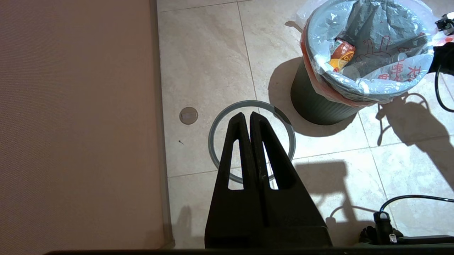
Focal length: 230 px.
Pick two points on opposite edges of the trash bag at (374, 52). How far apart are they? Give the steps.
True size ≈ 25.7 cm
Endpoints: (303, 52), (433, 52)
Size in the image = 433 - 303 = 130 px
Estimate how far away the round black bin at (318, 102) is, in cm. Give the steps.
True size ≈ 17.2 cm
Endpoints: (293, 82), (342, 120)
Size in the image = sqrt((342 - 293)^2 + (120 - 82)^2) = 62 px
Distance from the camera = focal length * true size / size in the image = 230 * 17.2 / 62 = 63.8 cm
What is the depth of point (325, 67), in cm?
43.9
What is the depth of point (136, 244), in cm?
43.6
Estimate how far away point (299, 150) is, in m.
0.680
